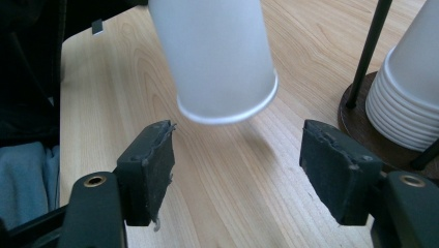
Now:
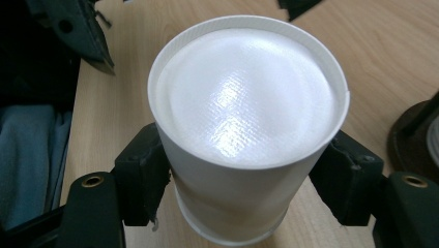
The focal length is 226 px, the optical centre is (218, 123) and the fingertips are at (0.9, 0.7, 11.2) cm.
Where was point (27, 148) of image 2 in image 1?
[23, 182]
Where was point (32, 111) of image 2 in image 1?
[22, 149]
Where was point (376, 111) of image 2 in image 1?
[326, 92]
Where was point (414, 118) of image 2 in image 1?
[352, 86]
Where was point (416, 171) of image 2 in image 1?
[360, 137]
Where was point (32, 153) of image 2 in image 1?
[29, 186]
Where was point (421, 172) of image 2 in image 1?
[365, 137]
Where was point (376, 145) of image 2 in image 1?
[329, 121]
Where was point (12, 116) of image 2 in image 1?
[5, 156]
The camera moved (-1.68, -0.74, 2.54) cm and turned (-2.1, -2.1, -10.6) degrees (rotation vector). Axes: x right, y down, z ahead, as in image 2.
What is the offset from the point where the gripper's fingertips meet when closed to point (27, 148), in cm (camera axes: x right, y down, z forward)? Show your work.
In image 1: (23, 182)
Lens distortion: small
Without the rotation = (23, 182) rotated by (2.1, 2.1, 10.6) degrees = (32, 137)
Parallax in y = 137 - 148 = -11 px
Pixels from centre = 137 - 123 = 14 px
Depth = (focal length × move down - pixels from centre × move ahead) / parallax = (226 × (-0.74) - 14 × 2.54) / (-11) = (-167.24 - 35.56) / (-11) = -202.8 / (-11) = 18.4 cm
Right of the camera ≈ -15.8 cm
Down from the camera ≈ 2.0 cm
Offset = (right, down, depth) - fingertips = (-15.8, 2.0, 18.4) - (0.9, 0.7, 11.2) = (-16.7, 1.3, 7.2) cm
Between the fingers? no
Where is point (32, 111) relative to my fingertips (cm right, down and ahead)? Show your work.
In image 1: (22, 149)
Lens distortion: small
Without the rotation = (22, 149) rotated by (2.1, 2.1, 10.6) degrees = (36, 105)
Parallax in y = 105 - 111 = -6 px, too small to triangulate
Depth ≈ 24.8 cm
Right of the camera ≈ -20.7 cm
Down from the camera ≈ -1.4 cm
Offset = (right, down, depth) - fingertips = (-20.7, -1.4, 24.8) - (0.9, 0.7, 11.2) = (-21.6, -2.1, 13.6) cm
Between the fingers? no
